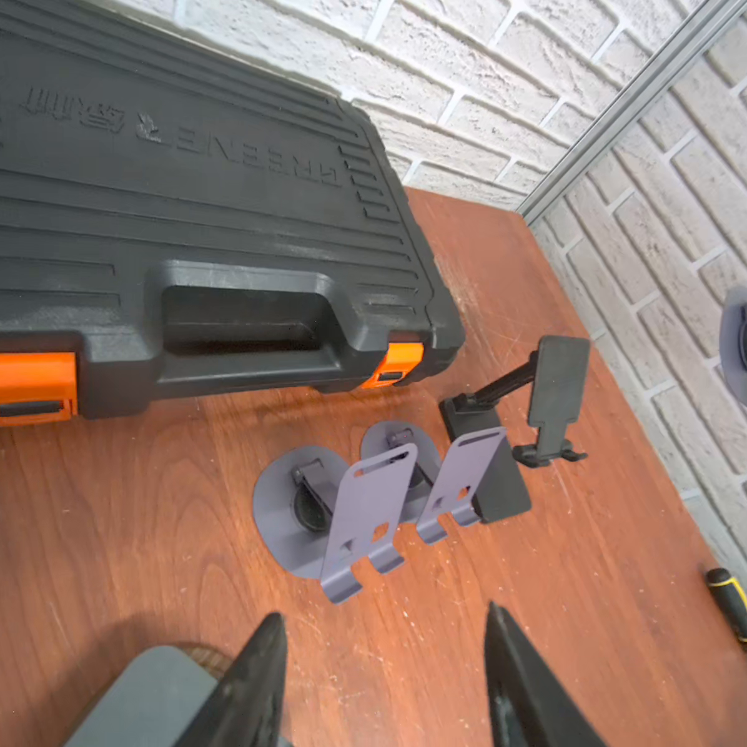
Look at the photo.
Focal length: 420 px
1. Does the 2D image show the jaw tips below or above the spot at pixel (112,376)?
below
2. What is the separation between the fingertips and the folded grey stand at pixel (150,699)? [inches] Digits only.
6.6
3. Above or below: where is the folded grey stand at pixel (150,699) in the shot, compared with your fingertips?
below
